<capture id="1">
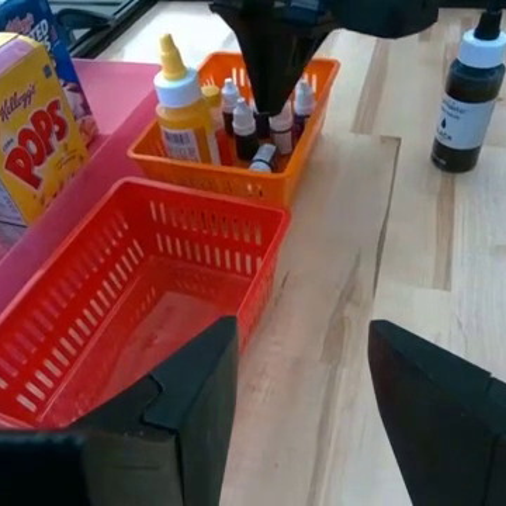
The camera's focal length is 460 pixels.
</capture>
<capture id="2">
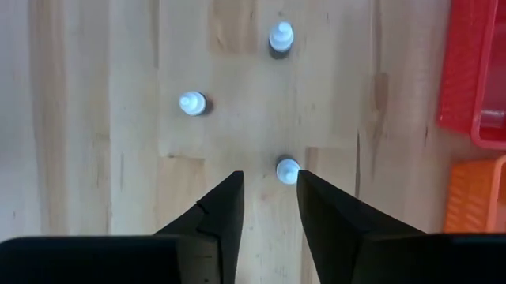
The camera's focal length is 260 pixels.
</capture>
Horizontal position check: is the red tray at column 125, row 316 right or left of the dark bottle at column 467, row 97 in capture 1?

left

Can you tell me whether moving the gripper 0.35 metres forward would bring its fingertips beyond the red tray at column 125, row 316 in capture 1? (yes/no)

yes

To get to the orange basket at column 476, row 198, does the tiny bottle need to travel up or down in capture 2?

down

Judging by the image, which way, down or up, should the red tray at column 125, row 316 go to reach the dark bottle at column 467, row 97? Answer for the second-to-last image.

up

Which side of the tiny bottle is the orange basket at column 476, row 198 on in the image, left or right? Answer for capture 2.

right

